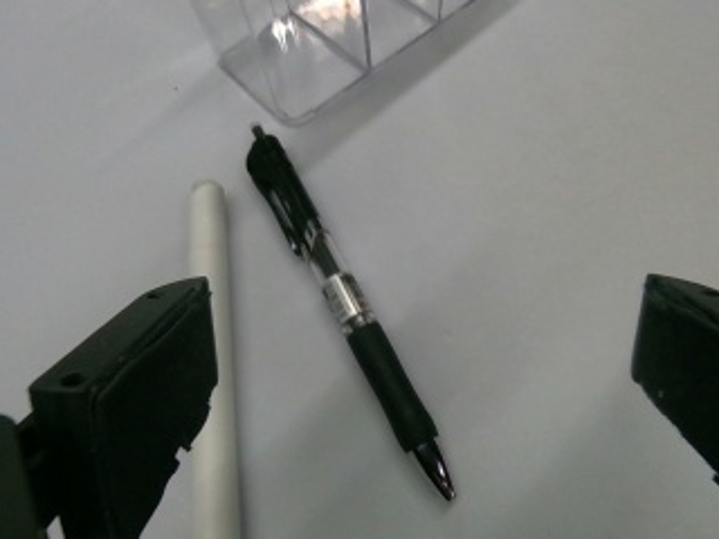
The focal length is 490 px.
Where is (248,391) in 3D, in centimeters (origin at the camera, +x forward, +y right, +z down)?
(15.4, -3.5, 3.9)

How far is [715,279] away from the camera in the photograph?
6.09 inches

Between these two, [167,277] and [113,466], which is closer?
[113,466]

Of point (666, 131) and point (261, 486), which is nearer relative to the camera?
point (261, 486)

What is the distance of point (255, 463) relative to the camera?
144 millimetres

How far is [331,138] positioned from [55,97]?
5.08 inches

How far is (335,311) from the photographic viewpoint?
15.6 centimetres

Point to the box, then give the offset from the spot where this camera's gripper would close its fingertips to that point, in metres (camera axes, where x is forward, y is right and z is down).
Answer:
(333, 37), offset (0.107, -0.025, -0.111)

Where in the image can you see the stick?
(225, 389)

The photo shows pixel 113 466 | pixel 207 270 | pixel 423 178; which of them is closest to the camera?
pixel 113 466

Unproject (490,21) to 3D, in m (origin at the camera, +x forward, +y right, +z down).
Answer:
(0.215, 0.059, -0.111)

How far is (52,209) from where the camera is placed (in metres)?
0.192

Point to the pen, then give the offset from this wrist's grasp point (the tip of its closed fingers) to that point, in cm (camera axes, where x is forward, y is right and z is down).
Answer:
(347, 306), offset (4.1, -1.7, 0.5)

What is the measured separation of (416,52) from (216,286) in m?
0.133

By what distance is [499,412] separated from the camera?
5.67 inches

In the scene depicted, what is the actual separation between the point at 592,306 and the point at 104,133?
0.202 metres

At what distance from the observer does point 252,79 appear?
0.212m

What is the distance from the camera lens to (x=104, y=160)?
0.200 meters

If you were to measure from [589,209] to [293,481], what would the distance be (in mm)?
134

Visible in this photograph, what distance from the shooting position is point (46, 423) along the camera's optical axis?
0.204 ft
